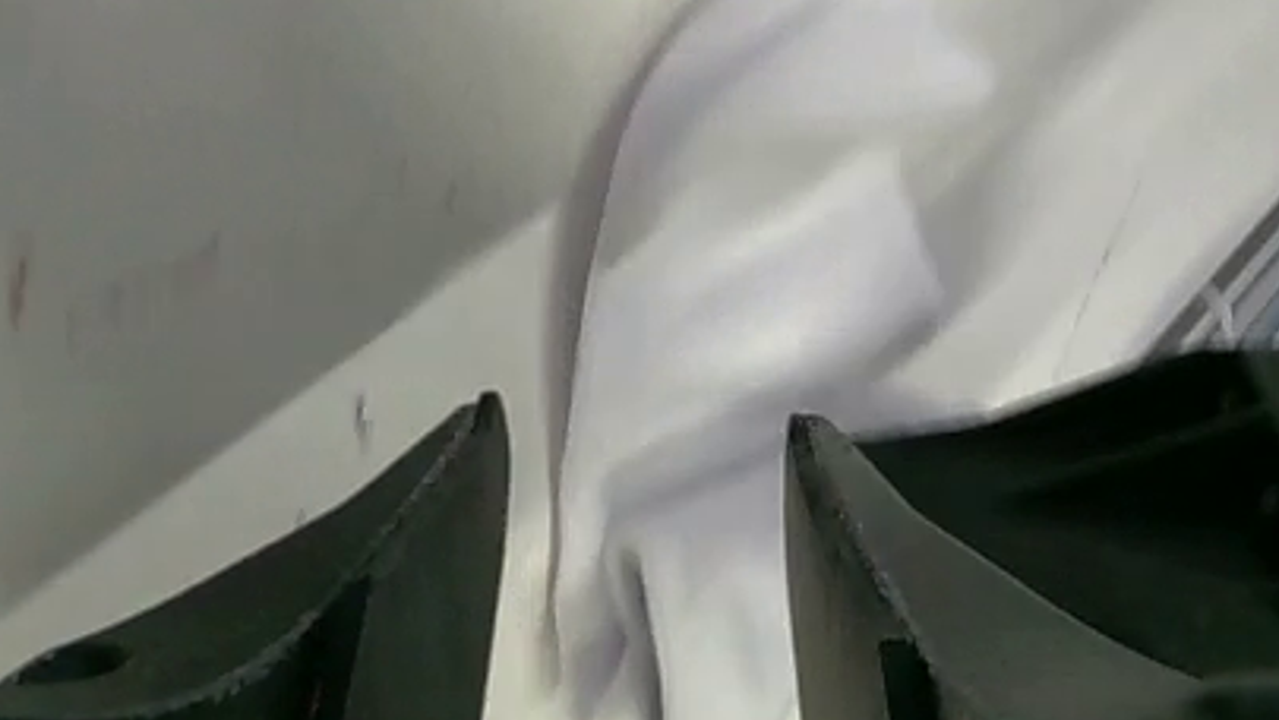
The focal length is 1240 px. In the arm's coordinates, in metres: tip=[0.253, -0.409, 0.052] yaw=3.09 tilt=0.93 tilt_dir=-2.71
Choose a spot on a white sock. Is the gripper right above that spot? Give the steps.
White sock: pixel (762, 222)
Going straight down, the gripper lands at: (436, 325)
Gap right in the picture ~ 0.067 m
Gap up in the picture ~ -0.008 m, ignoring height (the point only appears above the landing spot because of the viewpoint)
Picture right, in the arm's axes = (cos(yaw), sin(yaw)) = (cos(3.09), sin(3.09)) = (-0.999, 0.052)
Picture up, in the arm's axes = (-sin(yaw), cos(yaw)) = (-0.052, -0.999)
Move = gap right * picture right + gap up * picture up = 0.067 * (-0.999, 0.052) + (-0.008) * (-0.052, -0.999) = (-0.067, 0.011) m
Target = tip + move = (0.253, -0.409) + (-0.067, 0.011) = (0.186, -0.398) m
Distance to move = sqrt((-0.067)**2 + 0.011**2) = 0.068 m
Lined up (within 0.02 m)? 0.068 >= 0.02, so no
